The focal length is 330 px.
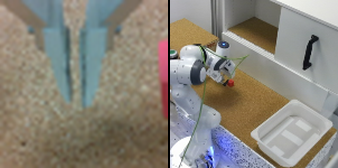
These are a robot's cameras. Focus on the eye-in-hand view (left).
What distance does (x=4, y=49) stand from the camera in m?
0.297

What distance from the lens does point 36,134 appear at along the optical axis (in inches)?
8.89

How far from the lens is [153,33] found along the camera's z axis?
0.267 metres

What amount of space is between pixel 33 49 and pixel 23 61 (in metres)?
0.016

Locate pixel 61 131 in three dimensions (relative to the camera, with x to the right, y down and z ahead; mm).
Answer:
(-15, 32, 223)

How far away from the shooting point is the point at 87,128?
22.0 centimetres

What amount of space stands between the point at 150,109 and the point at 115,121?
0.96 inches

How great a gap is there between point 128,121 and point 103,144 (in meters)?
0.022

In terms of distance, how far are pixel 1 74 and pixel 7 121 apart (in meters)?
0.052

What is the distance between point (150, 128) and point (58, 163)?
0.061 metres

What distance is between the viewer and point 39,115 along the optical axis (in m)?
0.237

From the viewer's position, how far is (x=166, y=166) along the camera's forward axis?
189 mm

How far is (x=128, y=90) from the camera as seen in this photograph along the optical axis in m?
0.233

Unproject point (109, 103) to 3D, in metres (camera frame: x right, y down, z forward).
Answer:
(0.017, 0.013, 0.230)

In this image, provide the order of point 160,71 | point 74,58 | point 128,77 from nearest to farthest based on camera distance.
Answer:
point 160,71 < point 128,77 < point 74,58

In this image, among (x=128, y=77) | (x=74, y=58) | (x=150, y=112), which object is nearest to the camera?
(x=150, y=112)

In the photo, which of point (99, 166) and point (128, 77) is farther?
point (128, 77)

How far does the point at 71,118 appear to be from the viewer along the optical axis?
228 millimetres

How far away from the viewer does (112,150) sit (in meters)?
0.204

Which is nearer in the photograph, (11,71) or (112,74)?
(112,74)

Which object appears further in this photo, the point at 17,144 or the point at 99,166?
the point at 17,144

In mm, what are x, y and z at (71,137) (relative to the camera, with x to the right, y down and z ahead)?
(-8, 35, 217)

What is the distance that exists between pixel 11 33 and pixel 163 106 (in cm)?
17.1
